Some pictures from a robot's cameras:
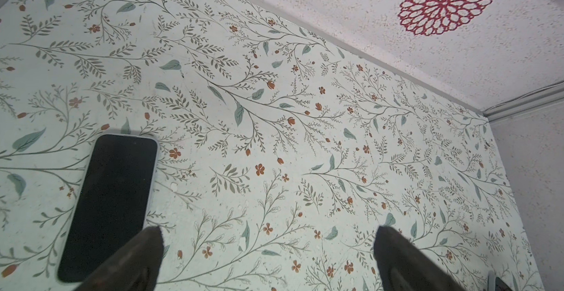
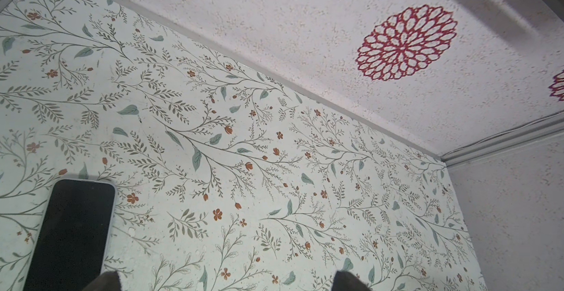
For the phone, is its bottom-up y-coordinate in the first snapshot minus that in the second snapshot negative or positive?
Positive
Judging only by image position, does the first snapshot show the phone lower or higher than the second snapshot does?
Higher
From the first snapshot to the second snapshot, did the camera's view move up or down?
Up
